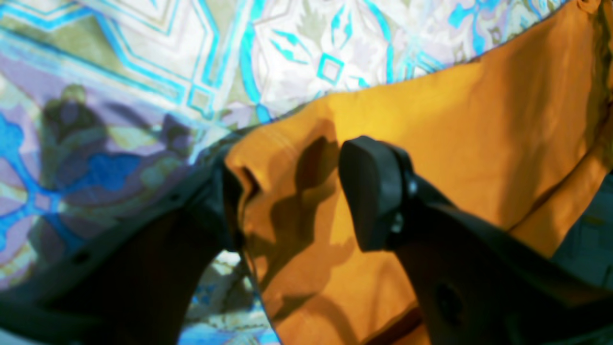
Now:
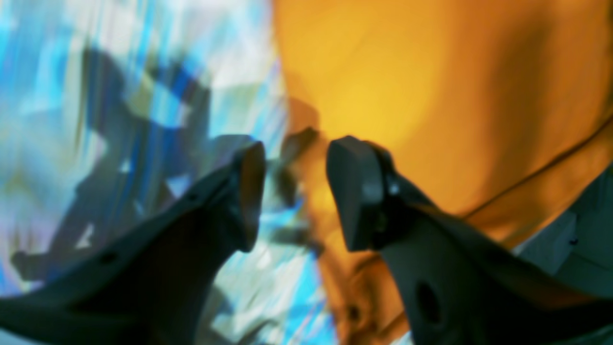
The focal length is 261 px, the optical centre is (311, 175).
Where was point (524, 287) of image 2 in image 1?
on the gripper
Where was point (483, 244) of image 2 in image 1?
on the gripper
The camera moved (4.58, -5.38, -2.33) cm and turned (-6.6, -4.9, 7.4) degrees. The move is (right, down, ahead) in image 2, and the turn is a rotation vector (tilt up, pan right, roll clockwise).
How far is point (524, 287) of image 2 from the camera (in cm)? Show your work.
In image 1: it moves with the camera, so can't triangulate
Estimated depth ~ 4.9 cm
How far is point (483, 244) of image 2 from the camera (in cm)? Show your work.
In image 1: it moves with the camera, so can't triangulate
Estimated depth ~ 6.1 cm
